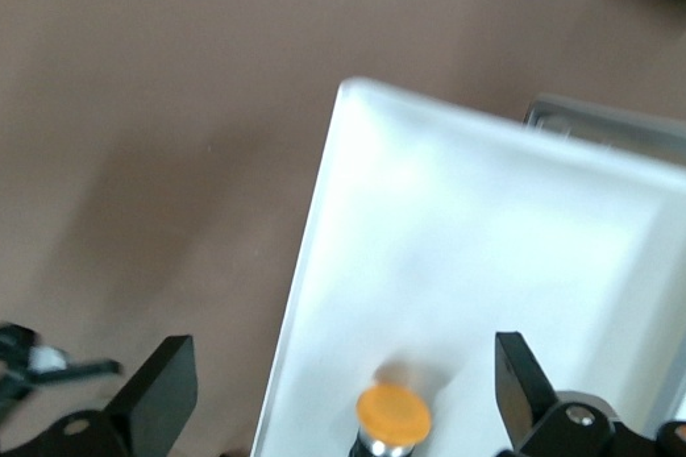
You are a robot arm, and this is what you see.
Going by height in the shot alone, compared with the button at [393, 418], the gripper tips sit higher.
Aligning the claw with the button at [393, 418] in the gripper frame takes 2 cm right and 8 cm down.
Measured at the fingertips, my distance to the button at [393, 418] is 12 cm.
